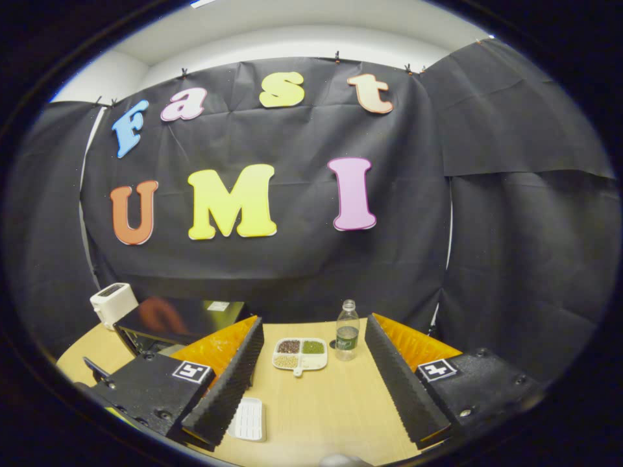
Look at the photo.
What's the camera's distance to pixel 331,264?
About 76.5 centimetres.
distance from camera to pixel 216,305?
About 51.7 centimetres.
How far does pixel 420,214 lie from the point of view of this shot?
About 77.0 centimetres.
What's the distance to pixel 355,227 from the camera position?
About 75.1 centimetres.
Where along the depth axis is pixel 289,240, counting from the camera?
About 75.1 centimetres.
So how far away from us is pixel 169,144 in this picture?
About 67.8 centimetres.
